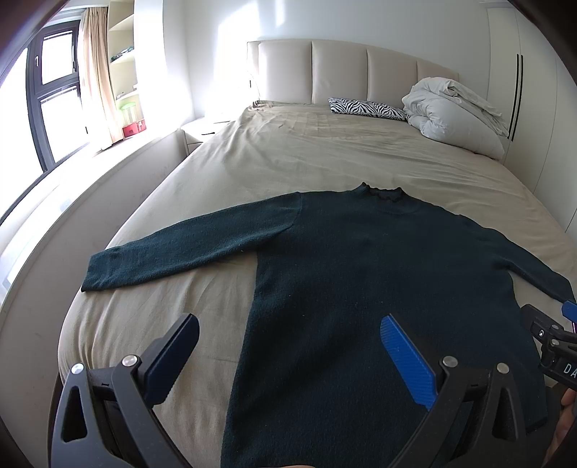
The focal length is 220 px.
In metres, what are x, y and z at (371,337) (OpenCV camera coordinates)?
(0.097, 0.105, 0.232)

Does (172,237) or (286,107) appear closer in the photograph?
(172,237)

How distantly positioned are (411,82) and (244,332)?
211.3 centimetres

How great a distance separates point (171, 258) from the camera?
32.1 centimetres

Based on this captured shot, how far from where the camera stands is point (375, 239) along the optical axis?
345mm

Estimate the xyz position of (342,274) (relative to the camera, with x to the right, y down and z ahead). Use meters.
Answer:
(0.074, 0.037, 0.298)

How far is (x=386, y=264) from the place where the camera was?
0.309 metres

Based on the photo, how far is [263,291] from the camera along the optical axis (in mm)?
281

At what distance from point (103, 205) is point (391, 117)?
1.967 m

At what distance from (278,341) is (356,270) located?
0.481ft

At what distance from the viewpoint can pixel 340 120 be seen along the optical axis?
1146 millimetres

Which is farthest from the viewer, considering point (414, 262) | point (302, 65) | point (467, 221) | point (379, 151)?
point (302, 65)

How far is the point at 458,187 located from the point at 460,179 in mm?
91

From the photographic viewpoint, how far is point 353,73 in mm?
1331

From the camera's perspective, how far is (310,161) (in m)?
0.600

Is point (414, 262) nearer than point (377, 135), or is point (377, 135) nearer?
point (414, 262)

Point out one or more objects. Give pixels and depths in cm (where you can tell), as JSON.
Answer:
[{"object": "window", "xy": [50, 94]}, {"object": "curtain", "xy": [97, 72]}, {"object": "bed", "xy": [307, 154], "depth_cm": 64.3}, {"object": "dark green sweater", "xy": [379, 288], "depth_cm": 27.9}]

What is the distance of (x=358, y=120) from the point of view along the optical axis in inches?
46.23
